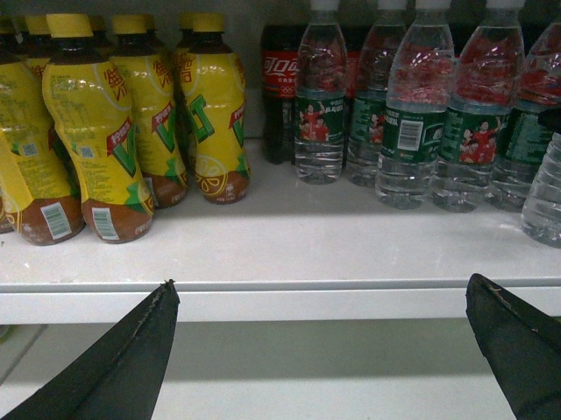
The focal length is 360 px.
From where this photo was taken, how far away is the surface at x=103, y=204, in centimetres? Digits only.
32.6
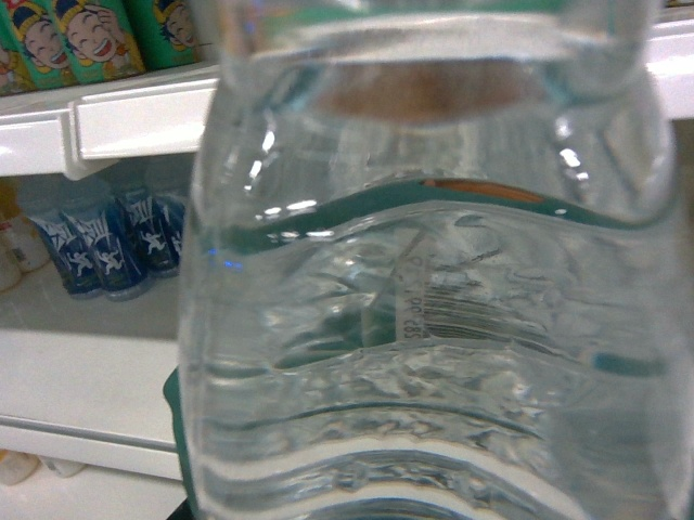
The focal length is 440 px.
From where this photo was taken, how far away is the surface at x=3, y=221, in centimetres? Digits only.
71.9
